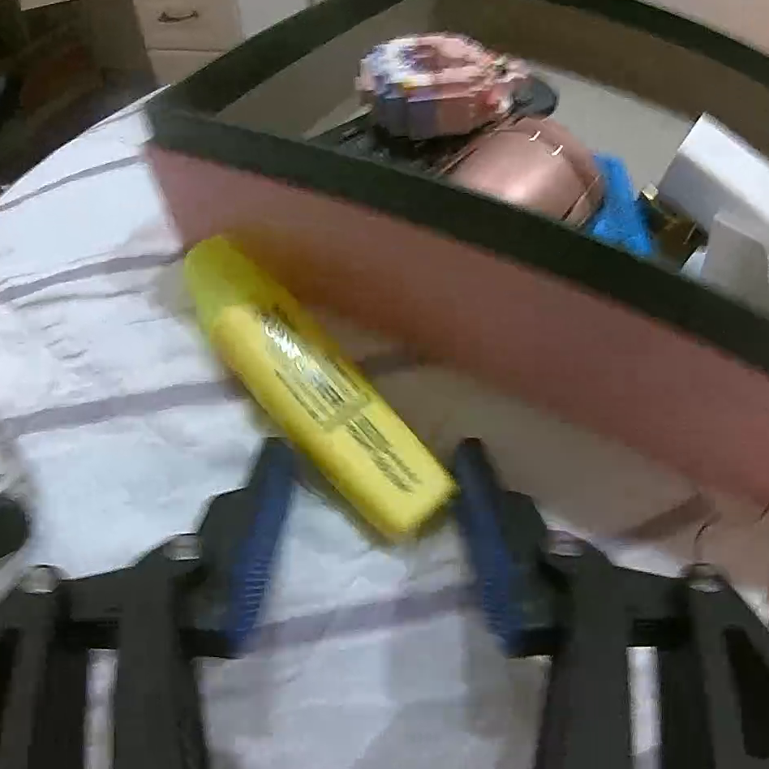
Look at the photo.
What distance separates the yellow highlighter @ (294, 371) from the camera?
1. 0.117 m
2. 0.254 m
1
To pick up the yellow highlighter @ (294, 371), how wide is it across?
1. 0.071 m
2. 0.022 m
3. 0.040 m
2
